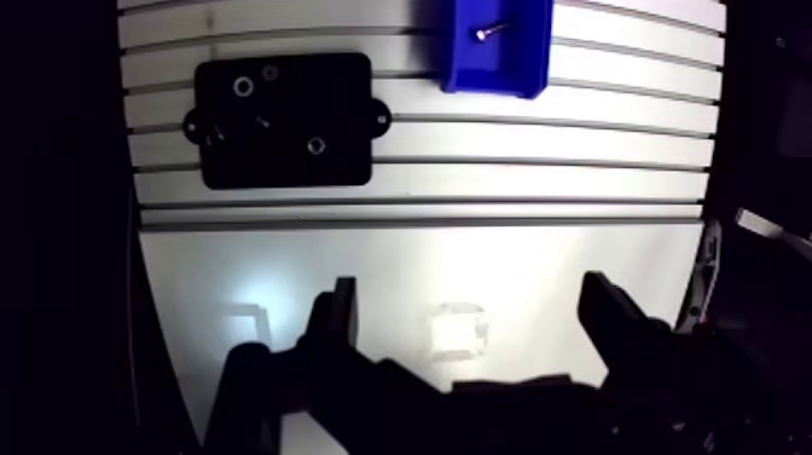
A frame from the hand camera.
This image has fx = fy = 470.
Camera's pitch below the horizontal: 69 degrees
